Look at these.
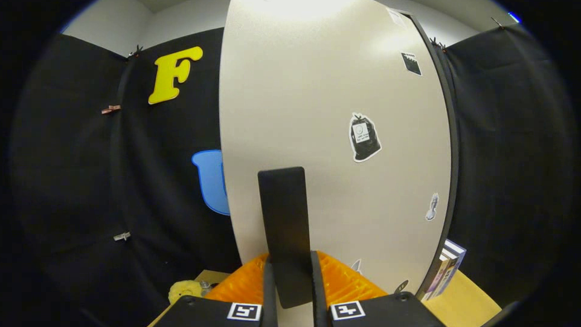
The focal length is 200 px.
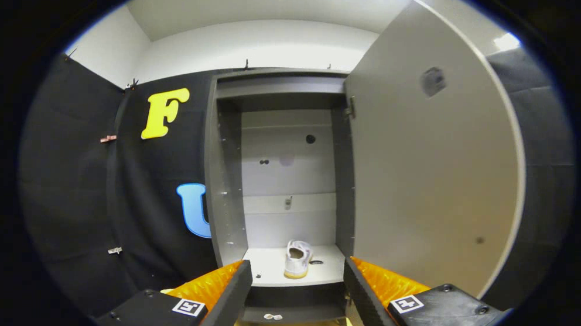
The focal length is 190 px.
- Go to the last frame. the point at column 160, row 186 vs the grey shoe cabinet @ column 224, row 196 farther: the point at column 160, row 186
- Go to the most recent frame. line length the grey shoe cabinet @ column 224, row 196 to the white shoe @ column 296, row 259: 10.6 inches
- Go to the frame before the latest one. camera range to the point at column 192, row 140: 26.7 inches
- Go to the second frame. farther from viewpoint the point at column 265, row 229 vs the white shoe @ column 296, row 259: the point at column 265, row 229
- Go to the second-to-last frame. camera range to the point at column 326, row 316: 2.4 inches
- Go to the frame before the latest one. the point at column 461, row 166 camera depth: 28.6 inches
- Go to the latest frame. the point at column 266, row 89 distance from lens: 16.9 inches
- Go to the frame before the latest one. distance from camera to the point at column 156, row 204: 26.0 inches
